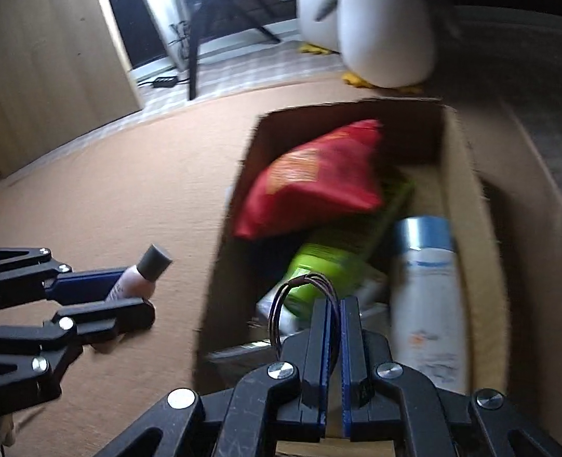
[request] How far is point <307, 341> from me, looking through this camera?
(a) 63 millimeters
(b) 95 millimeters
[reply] (b)
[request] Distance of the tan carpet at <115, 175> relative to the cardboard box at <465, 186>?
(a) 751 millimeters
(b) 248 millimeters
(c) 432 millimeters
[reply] (c)
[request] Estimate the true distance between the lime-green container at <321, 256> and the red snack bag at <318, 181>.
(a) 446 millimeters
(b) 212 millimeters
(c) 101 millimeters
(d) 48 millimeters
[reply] (d)
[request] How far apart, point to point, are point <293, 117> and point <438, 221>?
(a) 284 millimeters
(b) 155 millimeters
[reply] (b)
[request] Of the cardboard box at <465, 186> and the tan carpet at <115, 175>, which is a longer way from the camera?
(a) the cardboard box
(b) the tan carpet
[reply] (b)
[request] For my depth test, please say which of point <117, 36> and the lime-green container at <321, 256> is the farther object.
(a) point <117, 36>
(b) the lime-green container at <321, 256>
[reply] (a)
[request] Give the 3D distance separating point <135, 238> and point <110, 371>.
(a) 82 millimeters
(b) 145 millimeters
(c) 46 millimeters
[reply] (b)
